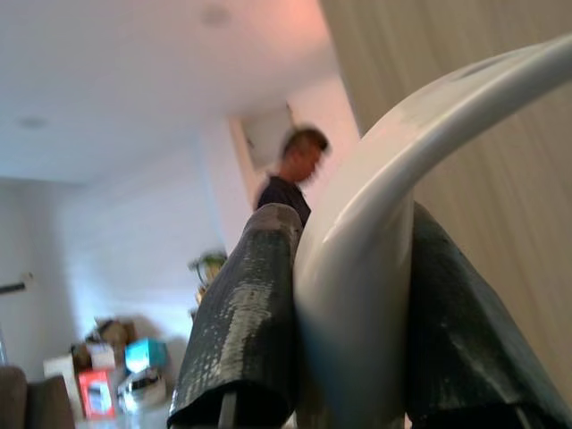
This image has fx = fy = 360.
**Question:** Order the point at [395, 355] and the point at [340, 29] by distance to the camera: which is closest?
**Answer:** the point at [395, 355]

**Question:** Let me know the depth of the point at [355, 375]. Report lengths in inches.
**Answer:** 2.4 inches

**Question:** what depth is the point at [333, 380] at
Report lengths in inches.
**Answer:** 2.4 inches

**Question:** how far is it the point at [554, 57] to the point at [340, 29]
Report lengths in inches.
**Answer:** 30.6 inches

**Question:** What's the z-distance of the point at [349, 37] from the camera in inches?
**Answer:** 30.6 inches

